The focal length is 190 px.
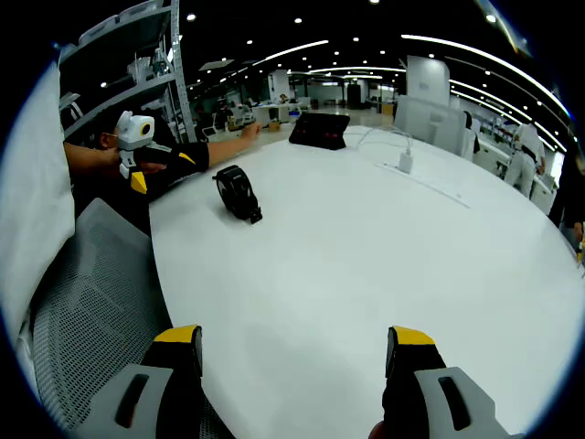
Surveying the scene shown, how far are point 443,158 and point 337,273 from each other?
0.620m

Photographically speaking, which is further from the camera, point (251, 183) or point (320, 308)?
point (251, 183)

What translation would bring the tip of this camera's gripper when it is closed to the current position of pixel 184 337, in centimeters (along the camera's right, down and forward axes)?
(-6.5, -0.4, -4.3)

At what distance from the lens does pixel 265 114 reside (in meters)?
3.764

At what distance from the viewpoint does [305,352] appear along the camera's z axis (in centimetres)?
16.0

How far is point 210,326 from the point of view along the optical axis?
7.26 inches

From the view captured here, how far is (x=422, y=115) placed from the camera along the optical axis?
767 mm

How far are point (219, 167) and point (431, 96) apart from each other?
4.225 m

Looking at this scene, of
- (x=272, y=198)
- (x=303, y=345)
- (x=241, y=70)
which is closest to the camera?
(x=303, y=345)

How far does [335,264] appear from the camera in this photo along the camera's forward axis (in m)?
0.235

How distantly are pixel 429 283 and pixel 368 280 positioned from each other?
0.083 meters

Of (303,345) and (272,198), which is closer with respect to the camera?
(303,345)

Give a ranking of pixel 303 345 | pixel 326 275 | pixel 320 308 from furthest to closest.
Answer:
1. pixel 326 275
2. pixel 320 308
3. pixel 303 345

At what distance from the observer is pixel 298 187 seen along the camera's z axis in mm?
385

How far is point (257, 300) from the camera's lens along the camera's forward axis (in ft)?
0.681

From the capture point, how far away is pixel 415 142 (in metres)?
0.619

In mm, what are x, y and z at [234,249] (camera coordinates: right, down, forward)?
(-87, 25, 270)

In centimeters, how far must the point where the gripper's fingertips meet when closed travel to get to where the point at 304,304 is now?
7.7

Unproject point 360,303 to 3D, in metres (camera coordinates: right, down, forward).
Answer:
(0.072, 0.078, 0.193)

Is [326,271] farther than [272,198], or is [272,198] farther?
[272,198]

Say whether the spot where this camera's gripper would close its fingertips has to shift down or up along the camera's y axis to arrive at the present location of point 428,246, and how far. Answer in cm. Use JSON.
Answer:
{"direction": "up", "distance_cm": 4.0}

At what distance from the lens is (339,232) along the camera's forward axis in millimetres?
276

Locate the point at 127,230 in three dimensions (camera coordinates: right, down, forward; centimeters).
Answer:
(-33.8, -0.1, 28.5)

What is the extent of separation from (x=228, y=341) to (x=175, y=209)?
1.197 ft

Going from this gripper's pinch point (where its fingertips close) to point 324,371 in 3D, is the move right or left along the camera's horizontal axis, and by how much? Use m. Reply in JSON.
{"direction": "right", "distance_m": 0.023}

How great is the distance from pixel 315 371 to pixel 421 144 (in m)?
0.816

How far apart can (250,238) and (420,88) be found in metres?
4.425
